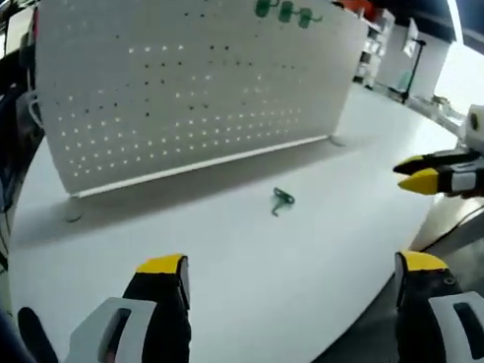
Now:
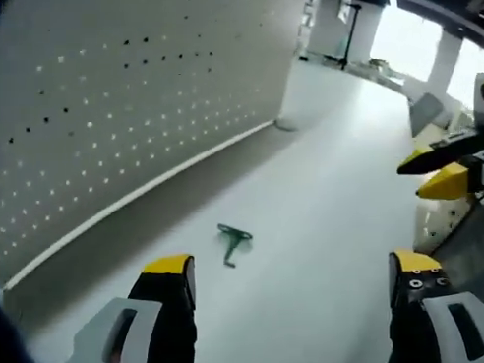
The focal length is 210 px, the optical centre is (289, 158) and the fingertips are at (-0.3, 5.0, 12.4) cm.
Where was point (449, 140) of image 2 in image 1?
[437, 154]
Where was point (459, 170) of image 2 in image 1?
[430, 173]
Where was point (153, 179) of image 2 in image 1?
[214, 159]
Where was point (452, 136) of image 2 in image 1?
[440, 151]
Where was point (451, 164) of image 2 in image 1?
[427, 169]
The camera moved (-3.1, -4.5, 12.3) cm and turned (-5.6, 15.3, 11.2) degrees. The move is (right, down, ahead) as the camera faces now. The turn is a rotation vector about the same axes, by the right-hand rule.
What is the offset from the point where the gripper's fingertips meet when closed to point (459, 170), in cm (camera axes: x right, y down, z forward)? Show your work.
In image 1: (430, 173)
Lens distortion: too large to triangulate
Depth by eye: about 13.2 cm
Right of the camera: about 14.2 cm
Down from the camera: about 1.0 cm
Offset = (right, down, depth) - fingertips = (14.2, 1.0, 13.2) - (-0.3, 5.0, 12.4) = (14.5, -4.0, 0.8) cm
Between the fingers? no
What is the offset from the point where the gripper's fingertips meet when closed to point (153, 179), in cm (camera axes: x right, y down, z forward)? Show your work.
In image 1: (214, 159)
Lens distortion: too large to triangulate
Depth by eye: about 26.0 cm
Right of the camera: about -19.9 cm
Down from the camera: about 3.1 cm
Offset = (right, down, depth) - fingertips = (-19.9, 3.1, 26.0) - (-0.3, 5.0, 12.4) = (-19.6, -1.9, 13.6) cm
Between the fingers? no
